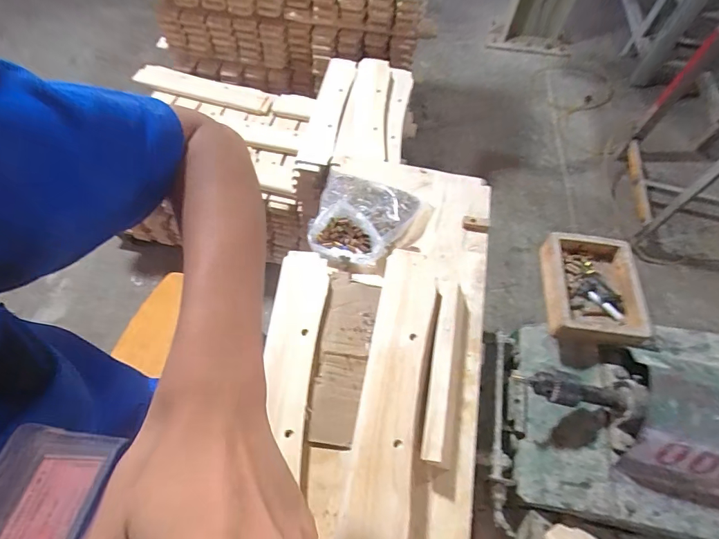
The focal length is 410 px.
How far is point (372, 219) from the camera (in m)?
0.77
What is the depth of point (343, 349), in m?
0.68
